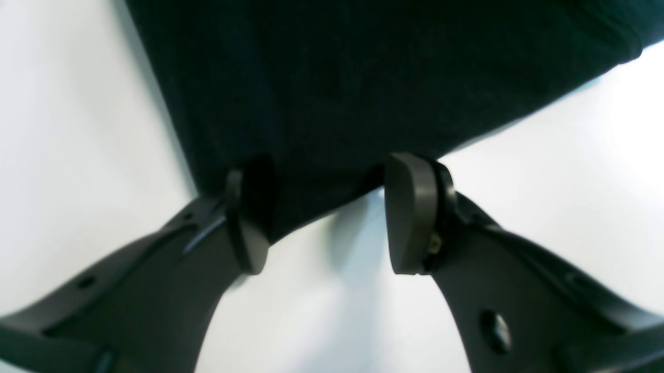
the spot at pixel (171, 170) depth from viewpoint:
4.2 inches.
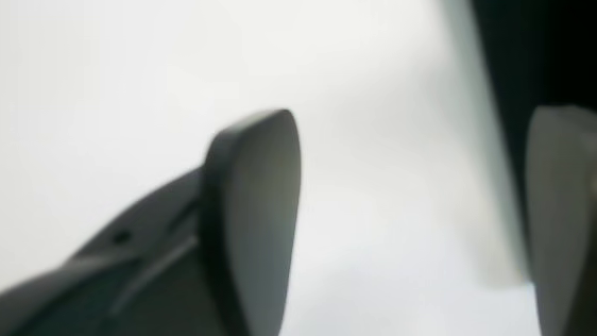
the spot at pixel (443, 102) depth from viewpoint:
7.2 inches.
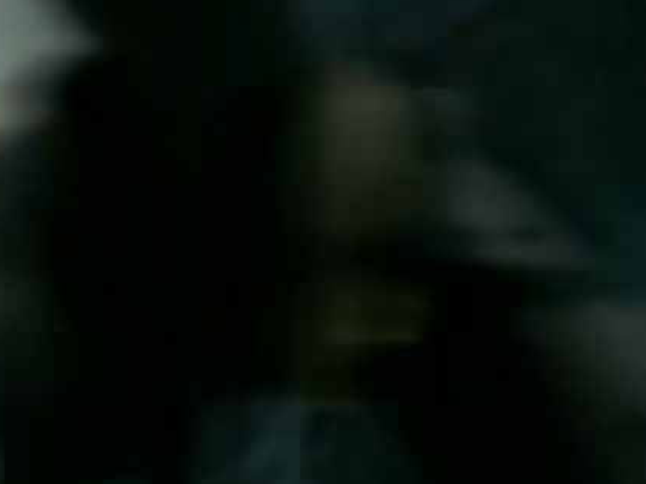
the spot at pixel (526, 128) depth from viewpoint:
5.6 inches.
